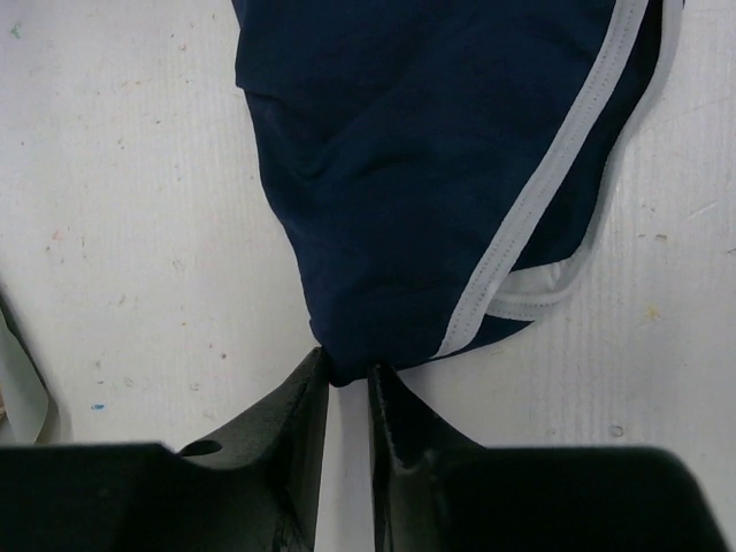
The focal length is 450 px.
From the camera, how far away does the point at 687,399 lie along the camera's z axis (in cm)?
14.3

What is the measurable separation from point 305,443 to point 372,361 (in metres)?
0.05

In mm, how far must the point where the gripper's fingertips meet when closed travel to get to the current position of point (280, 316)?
36

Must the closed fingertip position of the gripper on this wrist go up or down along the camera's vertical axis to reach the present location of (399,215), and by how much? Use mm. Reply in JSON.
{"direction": "up", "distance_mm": 43}

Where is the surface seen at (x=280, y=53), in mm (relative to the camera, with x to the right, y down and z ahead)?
(-30, -70, 138)

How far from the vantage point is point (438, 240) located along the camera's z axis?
0.13 metres

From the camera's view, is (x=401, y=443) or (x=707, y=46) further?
(x=707, y=46)

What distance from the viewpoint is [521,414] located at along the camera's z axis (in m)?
0.15

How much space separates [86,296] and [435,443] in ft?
0.56

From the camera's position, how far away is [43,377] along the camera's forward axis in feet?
0.63

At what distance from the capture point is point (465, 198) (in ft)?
0.42

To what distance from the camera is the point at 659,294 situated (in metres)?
0.14

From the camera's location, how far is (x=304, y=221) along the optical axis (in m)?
0.14

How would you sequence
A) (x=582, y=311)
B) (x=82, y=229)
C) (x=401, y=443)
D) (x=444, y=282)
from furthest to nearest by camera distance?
(x=82, y=229) > (x=582, y=311) > (x=444, y=282) > (x=401, y=443)

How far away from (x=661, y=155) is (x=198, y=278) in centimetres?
16.8

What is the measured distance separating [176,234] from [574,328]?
151 millimetres

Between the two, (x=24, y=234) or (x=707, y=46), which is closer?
(x=707, y=46)

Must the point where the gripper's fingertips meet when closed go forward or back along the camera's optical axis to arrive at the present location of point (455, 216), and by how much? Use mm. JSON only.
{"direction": "back", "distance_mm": 21}

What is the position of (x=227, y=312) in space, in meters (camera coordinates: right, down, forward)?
(-0.057, 0.013, 0.173)

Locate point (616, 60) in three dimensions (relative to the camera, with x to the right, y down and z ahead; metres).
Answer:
(0.073, -0.066, 0.134)

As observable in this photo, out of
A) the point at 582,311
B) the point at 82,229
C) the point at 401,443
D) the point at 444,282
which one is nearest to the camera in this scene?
the point at 401,443

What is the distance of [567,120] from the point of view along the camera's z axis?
13.4 cm

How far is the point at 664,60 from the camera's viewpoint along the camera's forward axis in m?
0.14

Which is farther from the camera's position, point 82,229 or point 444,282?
point 82,229

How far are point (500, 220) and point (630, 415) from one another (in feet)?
0.27

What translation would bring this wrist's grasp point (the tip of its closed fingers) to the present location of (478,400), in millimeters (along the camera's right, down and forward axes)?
(44, 18, 8)

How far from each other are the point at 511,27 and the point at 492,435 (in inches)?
5.19
